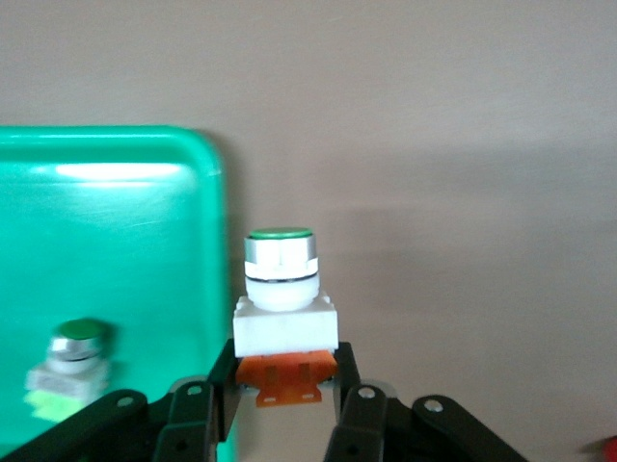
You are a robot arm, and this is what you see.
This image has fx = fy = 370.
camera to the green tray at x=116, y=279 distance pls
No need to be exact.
26 cm or so.
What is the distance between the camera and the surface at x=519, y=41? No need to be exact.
It's roughly 23 cm from the lens.
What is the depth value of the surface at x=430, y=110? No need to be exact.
I'd say 24 cm.
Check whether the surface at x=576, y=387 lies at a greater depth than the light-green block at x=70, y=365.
yes
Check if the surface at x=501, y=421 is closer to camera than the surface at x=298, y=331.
no
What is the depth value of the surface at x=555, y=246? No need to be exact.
Looks like 26 cm.
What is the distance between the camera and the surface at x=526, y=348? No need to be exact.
Estimated at 27 cm.
